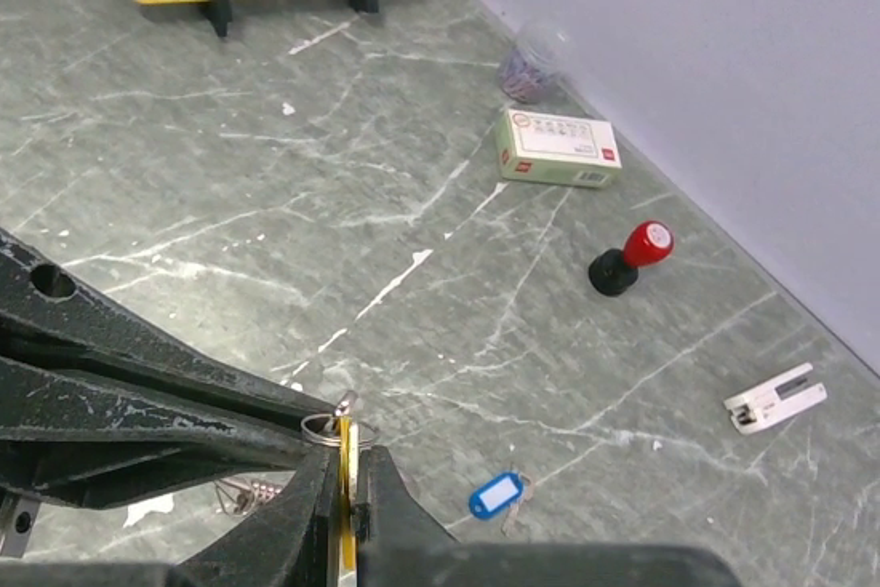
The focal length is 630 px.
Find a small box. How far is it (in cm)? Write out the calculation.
Pixel: (544, 147)
Edges: (498, 143), (618, 154)
Size in the image = sqrt((618 - 498)^2 + (154 - 143)^2) = 121 px
Physical size ≈ 11.6 cm
Distance = focal length * physical size / size in the image = 630 * 11.6 / 121 = 60.4 cm
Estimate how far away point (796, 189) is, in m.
0.602
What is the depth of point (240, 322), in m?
0.476
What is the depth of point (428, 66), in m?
0.620
